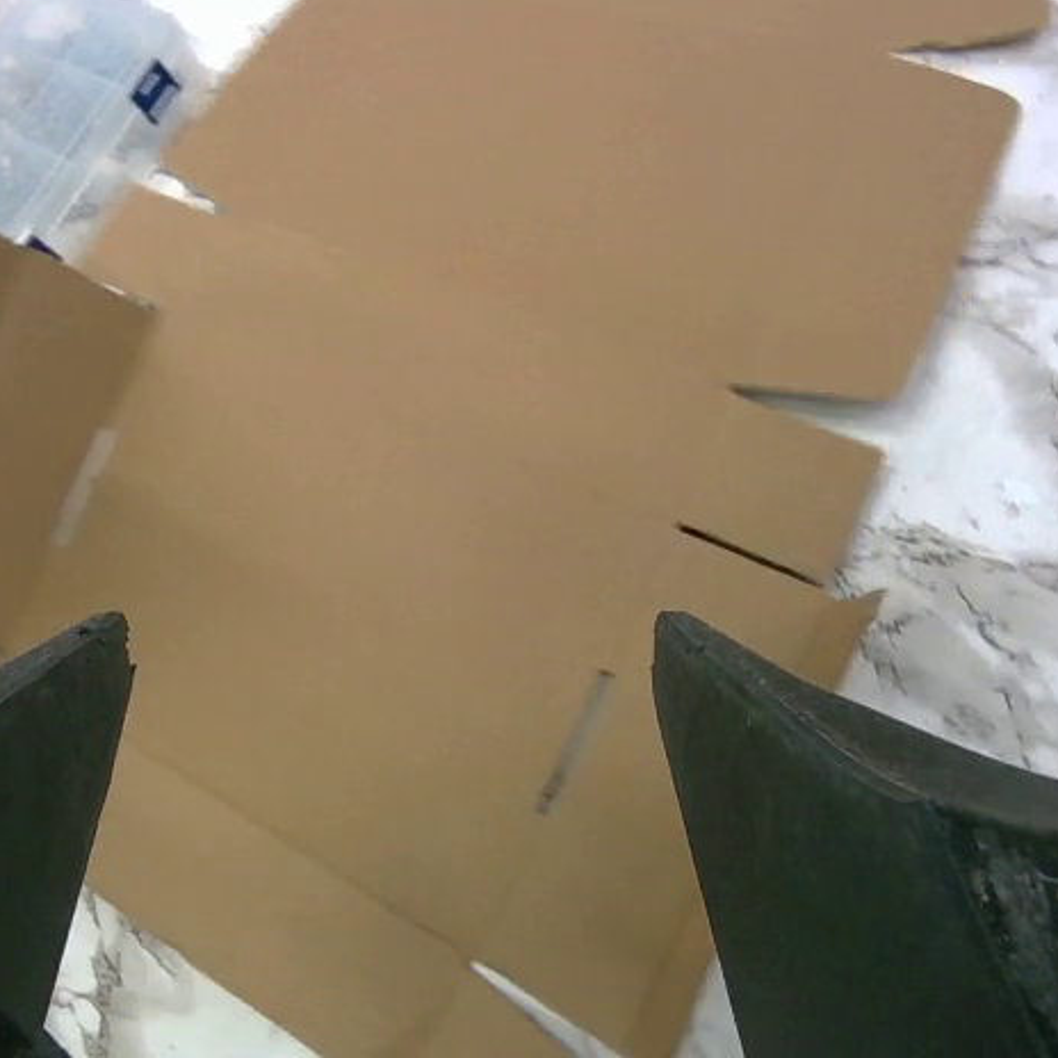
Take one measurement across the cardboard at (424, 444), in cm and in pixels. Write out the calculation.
Real span ≈ 48.3 cm
Edge pixels: (189, 957), (621, 19)
Span in pixels = √((621 - 189)² + (957 - 19)²) = 1033 px
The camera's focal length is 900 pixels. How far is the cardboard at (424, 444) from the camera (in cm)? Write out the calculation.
Depth = focal length × real span / span in pixels = 900 × 48.3 / 1033 = 42.1 cm
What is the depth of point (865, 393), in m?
0.35
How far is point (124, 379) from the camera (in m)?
0.46
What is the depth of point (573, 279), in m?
0.41
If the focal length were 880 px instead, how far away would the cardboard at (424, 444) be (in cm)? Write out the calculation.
Depth = focal length × real span / span in pixels = 880 × 48.3 / 1033 = 41.1 cm
